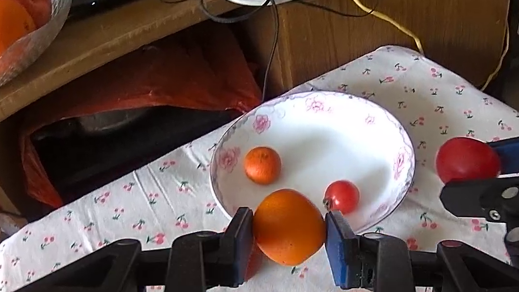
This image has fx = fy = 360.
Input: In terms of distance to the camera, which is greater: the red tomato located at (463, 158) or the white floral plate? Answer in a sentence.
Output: Between the red tomato located at (463, 158) and the white floral plate, the more distant from the lens is the white floral plate.
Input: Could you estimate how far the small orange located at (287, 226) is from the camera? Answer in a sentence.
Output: The depth at the small orange located at (287, 226) is 6 inches.
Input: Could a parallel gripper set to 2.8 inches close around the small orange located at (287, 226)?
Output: yes
